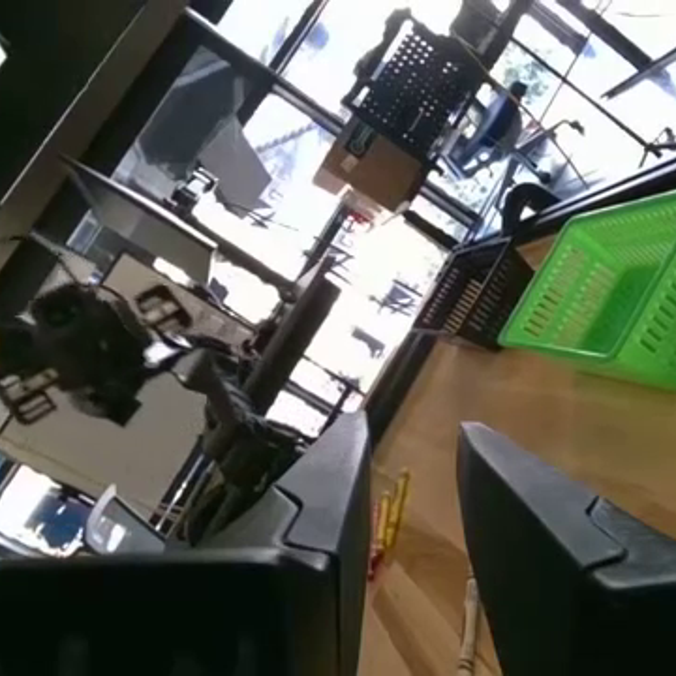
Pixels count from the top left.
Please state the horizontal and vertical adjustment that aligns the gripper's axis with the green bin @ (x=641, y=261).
right by 181 millimeters; down by 45 millimeters
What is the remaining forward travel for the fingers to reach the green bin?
329 millimeters
